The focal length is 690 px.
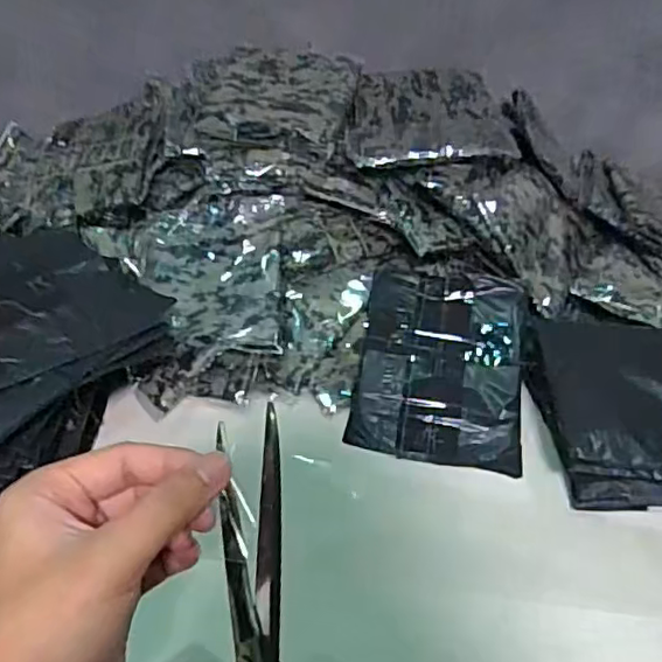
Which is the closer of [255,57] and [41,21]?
[255,57]

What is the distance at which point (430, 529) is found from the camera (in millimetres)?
469

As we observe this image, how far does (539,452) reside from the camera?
523mm

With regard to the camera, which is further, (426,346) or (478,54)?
(478,54)

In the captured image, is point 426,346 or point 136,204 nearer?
point 426,346

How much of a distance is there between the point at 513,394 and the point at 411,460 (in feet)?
0.325

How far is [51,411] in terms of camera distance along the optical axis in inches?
17.33

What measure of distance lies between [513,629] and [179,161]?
476 mm

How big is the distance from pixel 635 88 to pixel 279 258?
0.418m

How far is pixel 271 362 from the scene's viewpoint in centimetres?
56.2

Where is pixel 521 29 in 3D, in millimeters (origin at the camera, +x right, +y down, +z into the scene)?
(182, -288, 664)

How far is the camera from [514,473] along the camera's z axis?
506 millimetres

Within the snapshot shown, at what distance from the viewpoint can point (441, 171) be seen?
58.7 cm

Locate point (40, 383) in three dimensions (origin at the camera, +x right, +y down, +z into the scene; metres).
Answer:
(-0.181, 0.033, 0.428)

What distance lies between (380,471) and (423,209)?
23.1 centimetres

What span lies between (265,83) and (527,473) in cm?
40.4

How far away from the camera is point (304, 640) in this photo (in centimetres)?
40.5

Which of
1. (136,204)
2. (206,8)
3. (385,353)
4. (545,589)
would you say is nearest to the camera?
(545,589)

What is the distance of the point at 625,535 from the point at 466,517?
4.08 inches

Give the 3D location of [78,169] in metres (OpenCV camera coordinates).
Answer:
(-0.243, -0.155, 0.663)

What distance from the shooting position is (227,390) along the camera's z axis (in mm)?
557

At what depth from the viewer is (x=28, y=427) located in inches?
16.52

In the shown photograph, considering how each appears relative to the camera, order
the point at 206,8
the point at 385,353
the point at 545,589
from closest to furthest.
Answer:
the point at 545,589 < the point at 385,353 < the point at 206,8
